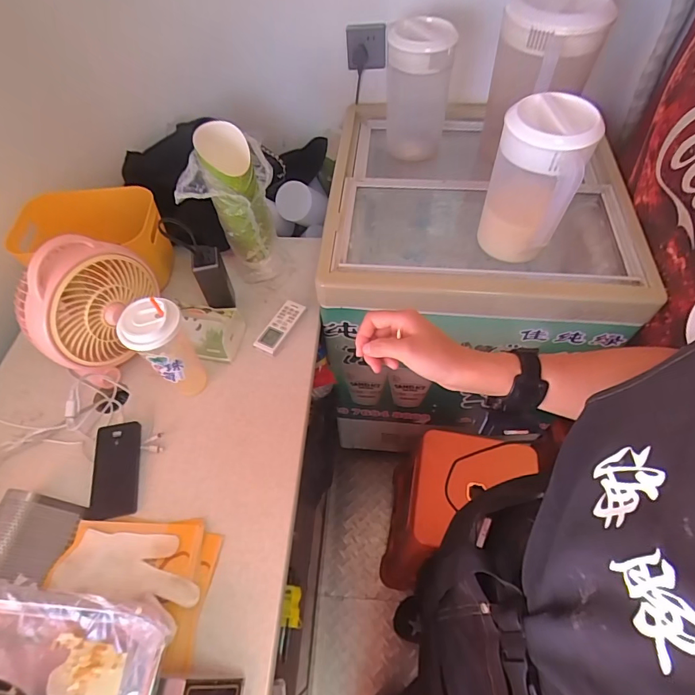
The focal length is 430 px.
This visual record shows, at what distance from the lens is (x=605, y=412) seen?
30.9 cm

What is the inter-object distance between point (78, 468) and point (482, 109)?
3.778 ft

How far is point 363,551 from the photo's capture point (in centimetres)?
131.9

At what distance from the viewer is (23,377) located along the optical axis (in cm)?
75.9

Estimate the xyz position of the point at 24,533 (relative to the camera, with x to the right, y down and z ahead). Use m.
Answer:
(-0.432, 0.249, 0.570)

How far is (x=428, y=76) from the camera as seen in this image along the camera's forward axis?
78.8cm

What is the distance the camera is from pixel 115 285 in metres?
0.694

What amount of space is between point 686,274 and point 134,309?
829mm

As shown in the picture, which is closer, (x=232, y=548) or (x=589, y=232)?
(x=232, y=548)

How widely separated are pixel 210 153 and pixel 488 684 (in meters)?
0.776

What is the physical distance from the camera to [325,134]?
1.089 meters

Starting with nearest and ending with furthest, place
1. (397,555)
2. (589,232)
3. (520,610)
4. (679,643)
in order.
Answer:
(679,643)
(520,610)
(589,232)
(397,555)

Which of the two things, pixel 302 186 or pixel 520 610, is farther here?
pixel 302 186

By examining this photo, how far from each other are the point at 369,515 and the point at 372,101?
3.933ft

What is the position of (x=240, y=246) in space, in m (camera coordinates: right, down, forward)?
(-0.208, -0.196, 0.827)

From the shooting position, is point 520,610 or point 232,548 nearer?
point 520,610

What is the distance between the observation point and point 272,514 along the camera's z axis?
2.098 ft

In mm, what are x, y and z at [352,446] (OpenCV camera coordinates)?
(17, 335, 1440)

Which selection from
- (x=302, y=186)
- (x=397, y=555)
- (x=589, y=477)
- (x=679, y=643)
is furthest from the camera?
(x=397, y=555)

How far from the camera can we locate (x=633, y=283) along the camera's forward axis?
703 millimetres

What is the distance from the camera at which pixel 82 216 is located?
2.747 feet

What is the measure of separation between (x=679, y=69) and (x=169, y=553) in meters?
1.070

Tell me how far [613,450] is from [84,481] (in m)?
0.716
